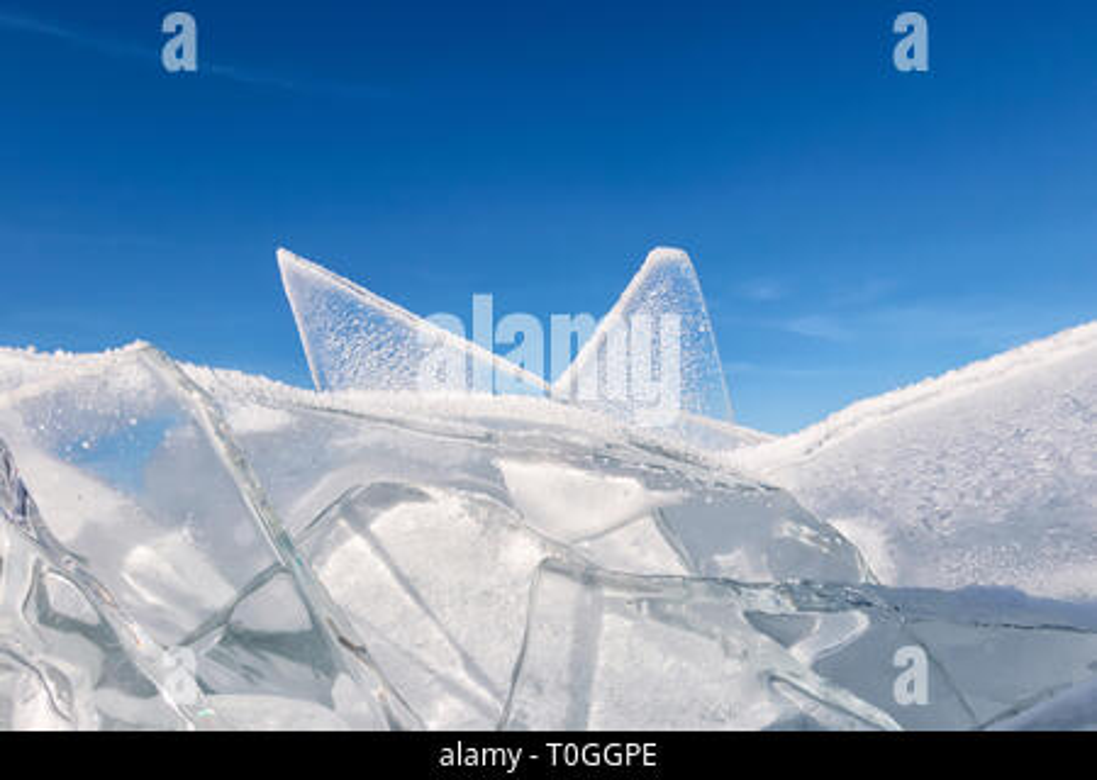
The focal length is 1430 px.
1. Let me know the depth of the upright ice shard at (386, 342). I need it in meters. Roughly is fine.
2.0 meters, roughly.
2. Distance, the spot at (705, 515) to the upright ice shard at (386, 342)? I need it in meters. Roughly is fine.
Straight line: 0.7 meters.
3. quick q: the spot at (705, 515) under 2 meters from the cam? Return a boolean.
True
4. need distance the spot at (630, 615) to the spot at (264, 615)
I need it in meters. Roughly is fine.
0.3 meters
5. Estimate the distance between the camera and the spot at (630, 615). I need it in meters. Roughly is fine.
I'd say 1.3 meters.
6. Work out how far the spot at (264, 615) is from the camera's viewpoint. I need it in meters. Roughly is fine.
Roughly 1.3 meters from the viewpoint.
7. Say whether the spot at (405, 566) is located less than 2 meters from the camera that shot this. Return a boolean.
True
